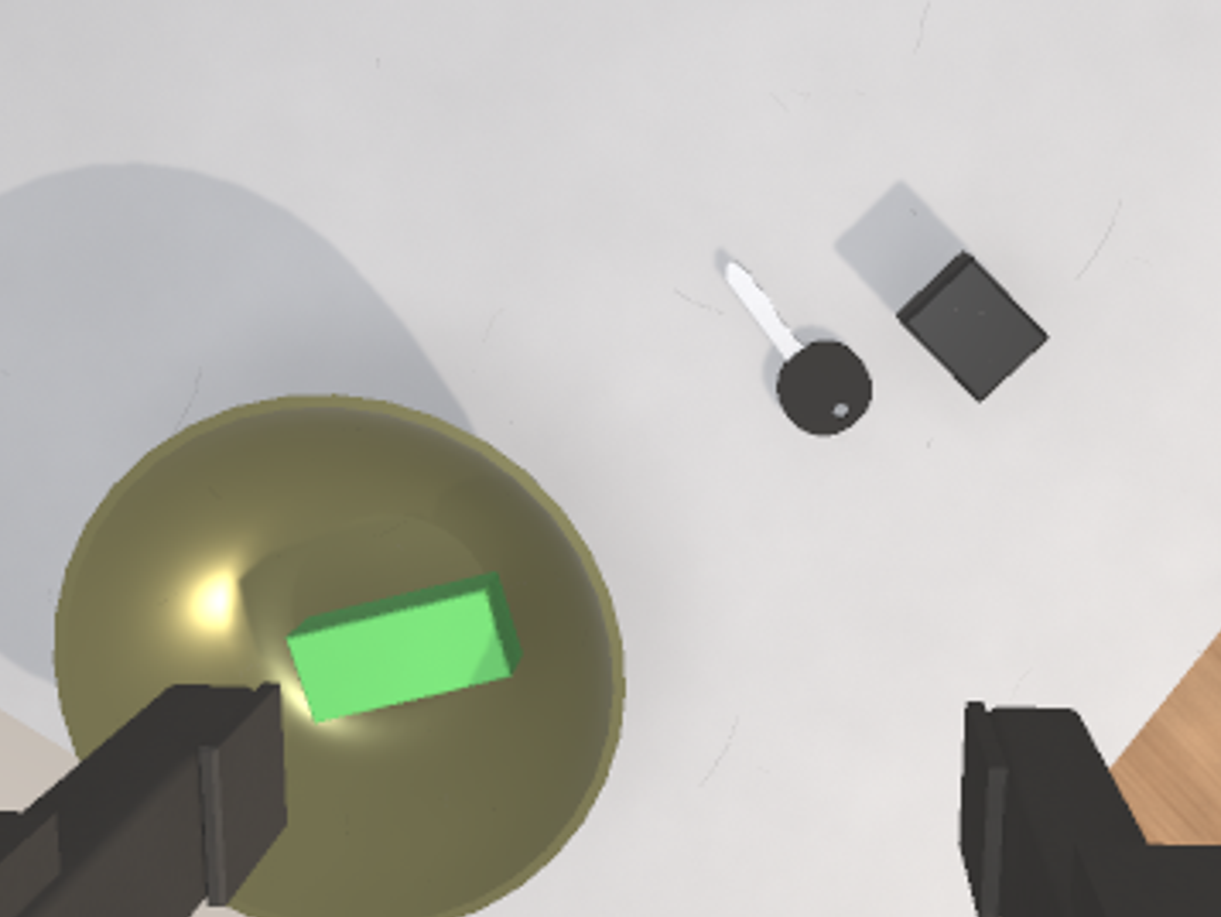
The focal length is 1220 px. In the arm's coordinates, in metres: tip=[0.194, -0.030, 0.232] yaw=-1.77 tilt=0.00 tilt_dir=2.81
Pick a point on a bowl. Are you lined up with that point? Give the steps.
Bowl: at (326, 542)
Spot straight below the gripper: (714, 419)
Offset right in the image ≈ -0.106 m
Offset up in the image ≈ -0.037 m
Image right, in the arm's axes = (cos(yaw), sin(yaw)) = (cos(-1.77), sin(-1.77)) = (-0.198, -0.980)
Image up, in the arm's axes = (-sin(yaw), cos(yaw)) = (0.980, -0.198)
Move = offset right · image right + offset up · image up = -0.106 · (-0.198, -0.980) + (-0.037) · (0.980, -0.198) = (-0.015, 0.111) m
Target = tip + move = (0.194, -0.030) + (-0.015, 0.111) = (0.179, 0.081) m
Distance to move = √((-0.015)² + 0.111²) = 0.112 m
Lined up (within 0.02 m)? 0.112 ≥ 0.02, so no
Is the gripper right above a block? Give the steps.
Block: at (973, 326)
Spot straight below the gripper: (714, 419)
Offset right in the image ≈ 0.066 m
Offset up in the image ≈ 0.029 m
Image right, in the arm's axes = (cos(yaw), sin(yaw)) = (cos(-1.77), sin(-1.77)) = (-0.198, -0.980)
Image up, in the arm's axes = (-sin(yaw), cos(yaw)) = (0.980, -0.198)
Move = offset right · image right + offset up · image up = 0.066 · (-0.198, -0.980) + 0.029 · (0.980, -0.198) = (0.015, -0.070) m
Target = tip + move = (0.194, -0.030) + (0.015, -0.070) = (0.209, -0.100) m
Distance to move = √(0.015² + (-0.070)²) = 0.072 m
Lined up (within 0.02 m)? 0.072 ≥ 0.02, so no
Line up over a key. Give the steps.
Key: at (808, 367)
Spot straight below the gripper: (714, 419)
Offset right in the image ≈ 0.024 m
Offset up in the image ≈ 0.015 m
Image right, in the arm's axes = (cos(yaw), sin(yaw)) = (cos(-1.77), sin(-1.77)) = (-0.198, -0.980)
Image up, in the arm's axes = (-sin(yaw), cos(yaw)) = (0.980, -0.198)
Move = offset right · image right + offset up · image up = 0.024 · (-0.198, -0.980) + 0.015 · (0.980, -0.198) = (0.010, -0.026) m
Target = tip + move = (0.194, -0.030) + (0.010, -0.026) = (0.204, -0.056) m
Distance to move = √(0.010² + (-0.026)²) = 0.028 m
Lined up before the move (within 0.02 m)? 0.028 ≥ 0.02, so no
